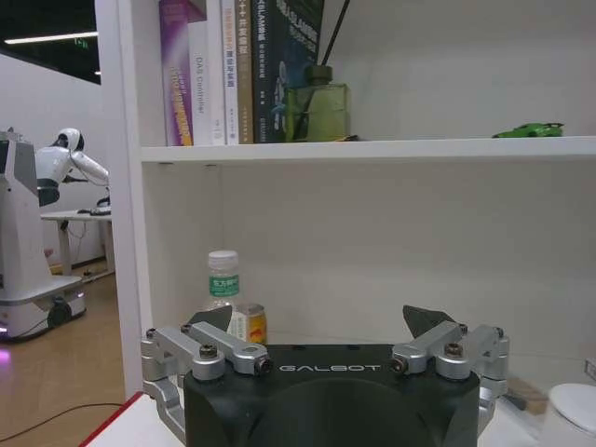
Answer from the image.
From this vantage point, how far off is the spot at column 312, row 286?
27.4 inches
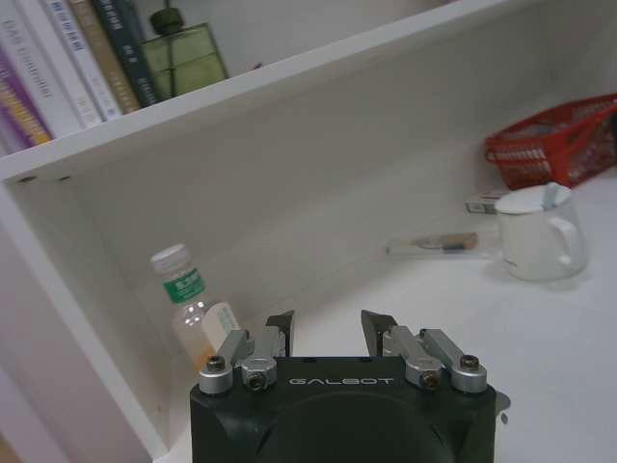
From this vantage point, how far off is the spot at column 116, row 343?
16.8 inches
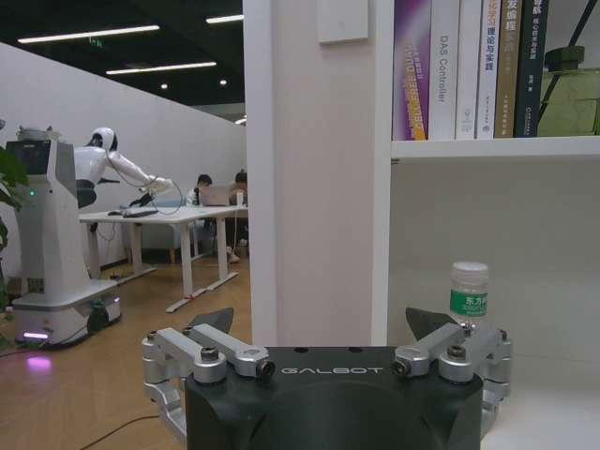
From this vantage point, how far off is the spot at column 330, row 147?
26.2 inches
